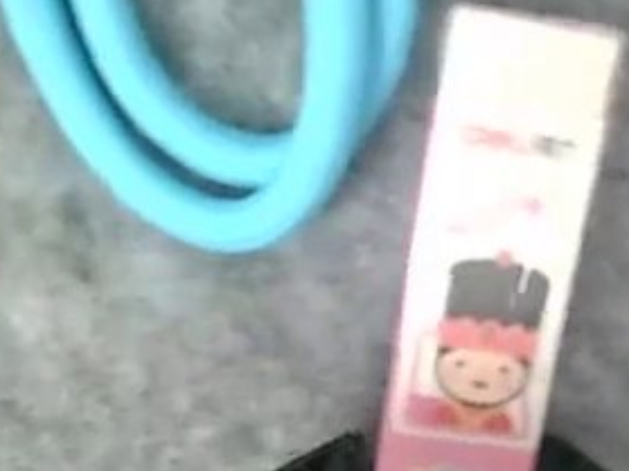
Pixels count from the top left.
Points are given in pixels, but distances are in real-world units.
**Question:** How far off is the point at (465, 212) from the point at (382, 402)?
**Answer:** 2.8 centimeters

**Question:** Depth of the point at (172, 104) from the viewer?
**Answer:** 11.1 centimeters

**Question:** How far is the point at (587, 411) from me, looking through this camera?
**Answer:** 11.6 centimeters

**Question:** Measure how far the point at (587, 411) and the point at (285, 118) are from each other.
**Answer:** 4.8 centimeters

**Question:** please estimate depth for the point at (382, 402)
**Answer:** 11.9 centimeters

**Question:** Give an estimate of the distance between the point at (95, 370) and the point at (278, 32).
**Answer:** 4.5 centimeters

